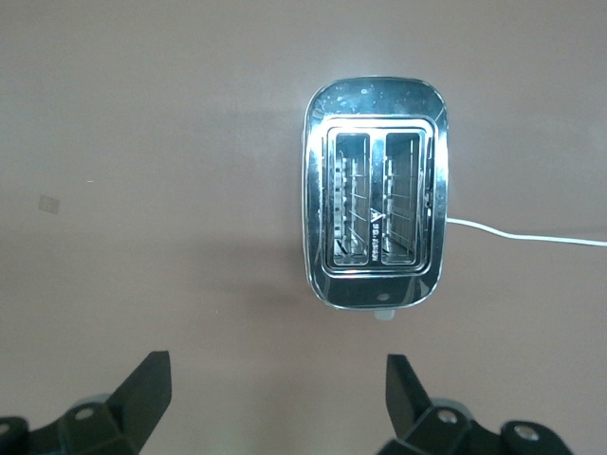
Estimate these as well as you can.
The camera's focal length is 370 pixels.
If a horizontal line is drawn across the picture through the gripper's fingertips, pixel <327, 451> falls below it.
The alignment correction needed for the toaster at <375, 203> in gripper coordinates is 8.6 cm right and 6.0 cm up.
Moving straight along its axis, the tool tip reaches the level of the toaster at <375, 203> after 23.4 cm.
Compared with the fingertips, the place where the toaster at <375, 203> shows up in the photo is higher.
